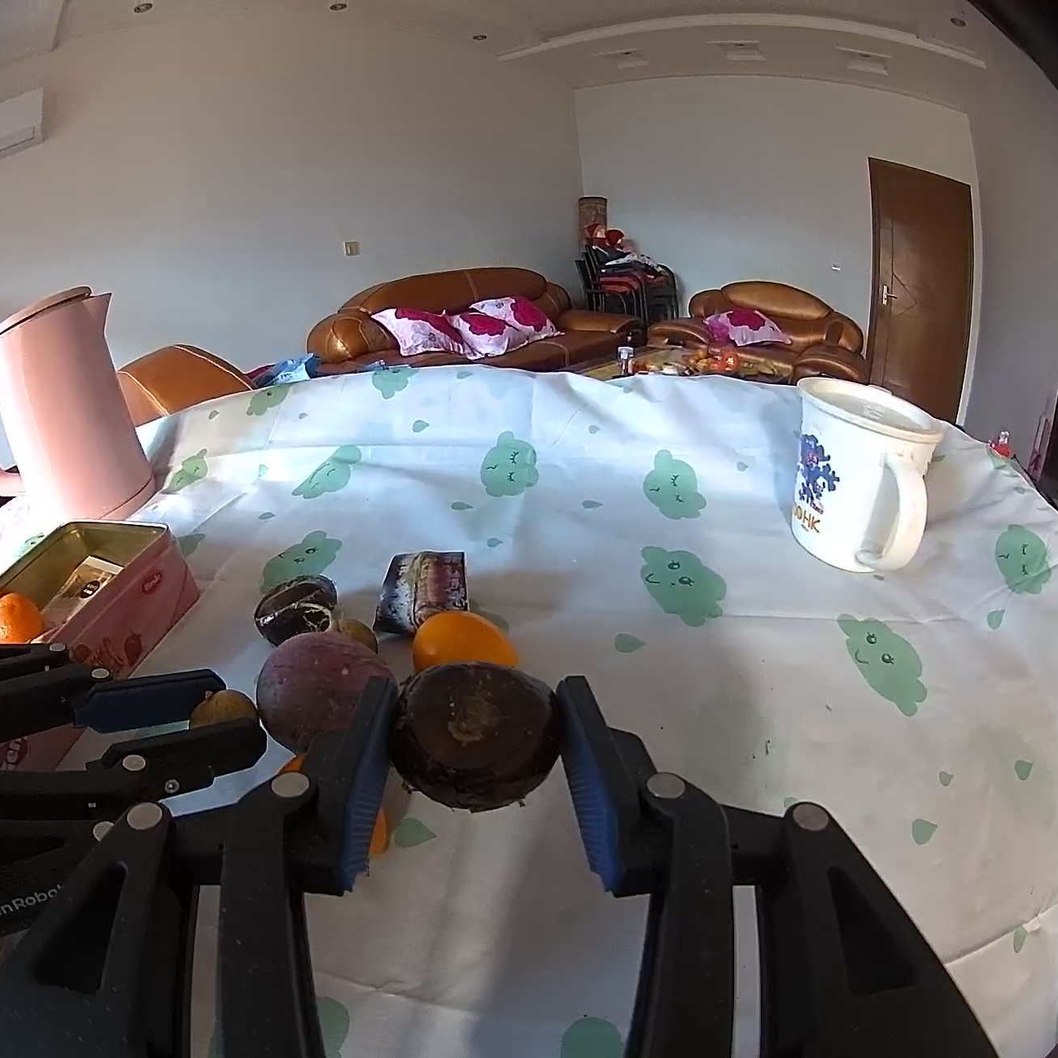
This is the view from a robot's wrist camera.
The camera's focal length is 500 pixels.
Input: A gripper sweeps horizontally across the image from the left edge to the right edge. Which does it pass first, the pink kettle at 71,435 or the dark brown round fruit at 478,729? Answer in JSON.
Output: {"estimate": "the pink kettle"}
Input: Starting at the orange at 451,637 in the picture, which horizontal direction leads toward the pink kettle at 71,435, right or left? Answer in JSON.
Output: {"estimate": "left"}
Input: In a NumPy image array indexed as img[row, col] with row 0 at the top, is the row index of the orange at 451,637 larger than that of the pink kettle at 71,435? Answer in JSON.
Output: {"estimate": "yes"}
